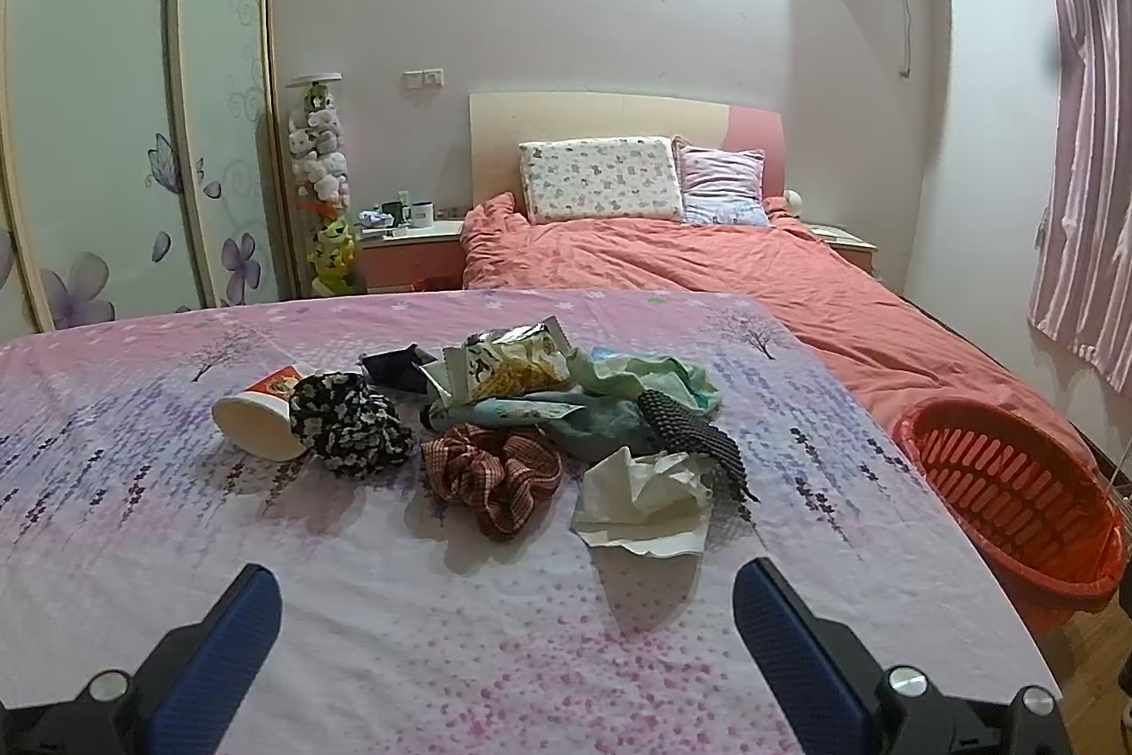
Query: Getting the crumpled white tissue at (643, 503) to the floral scrunchie at (349, 423) means moving it which way on screen, right or left?
Result: Left
Query: Given the snack wrapper at (514, 365), is the tipped paper cup at (255, 418) left or right of it in the image?
Result: Left
Query: The tipped paper cup at (255, 418): which way does the plaid scrunchie at (493, 472) have to move to get there, right or left?
Result: Left
